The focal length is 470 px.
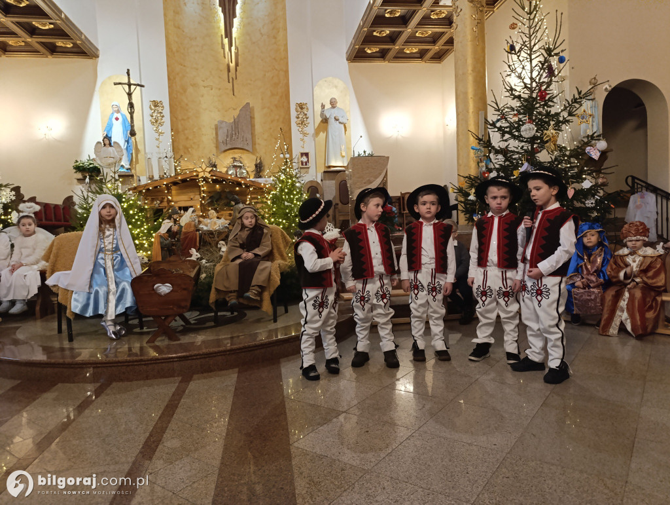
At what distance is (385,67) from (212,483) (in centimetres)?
1604

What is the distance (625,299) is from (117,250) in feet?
19.3

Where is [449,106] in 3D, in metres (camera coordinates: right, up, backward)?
(3.93, 5.02, -16.20)

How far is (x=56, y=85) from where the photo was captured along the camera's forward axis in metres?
15.0

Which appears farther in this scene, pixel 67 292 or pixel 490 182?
pixel 67 292

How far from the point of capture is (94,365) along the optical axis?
180 inches

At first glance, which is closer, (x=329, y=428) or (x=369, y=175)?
(x=329, y=428)

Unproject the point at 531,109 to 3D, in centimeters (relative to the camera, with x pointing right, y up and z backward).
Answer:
(247, 180, -592)

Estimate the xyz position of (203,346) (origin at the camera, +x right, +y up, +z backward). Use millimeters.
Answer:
(-1342, -964, -4820)

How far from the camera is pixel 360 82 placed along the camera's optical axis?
53.1 feet

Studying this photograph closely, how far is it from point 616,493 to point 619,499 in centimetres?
5

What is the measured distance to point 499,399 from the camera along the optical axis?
11.9 feet

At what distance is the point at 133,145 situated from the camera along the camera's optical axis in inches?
571

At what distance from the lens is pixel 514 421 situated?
3232mm

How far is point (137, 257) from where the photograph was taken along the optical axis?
566 centimetres

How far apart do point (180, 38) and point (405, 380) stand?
15192 millimetres

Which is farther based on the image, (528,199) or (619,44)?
(619,44)

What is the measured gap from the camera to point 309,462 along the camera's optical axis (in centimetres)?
279

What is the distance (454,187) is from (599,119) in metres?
4.57

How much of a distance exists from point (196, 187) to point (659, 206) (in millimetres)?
10382

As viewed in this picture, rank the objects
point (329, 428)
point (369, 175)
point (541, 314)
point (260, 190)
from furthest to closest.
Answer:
point (260, 190) > point (369, 175) > point (541, 314) > point (329, 428)

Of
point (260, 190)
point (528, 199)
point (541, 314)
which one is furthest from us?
point (260, 190)

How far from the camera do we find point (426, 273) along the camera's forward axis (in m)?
4.59
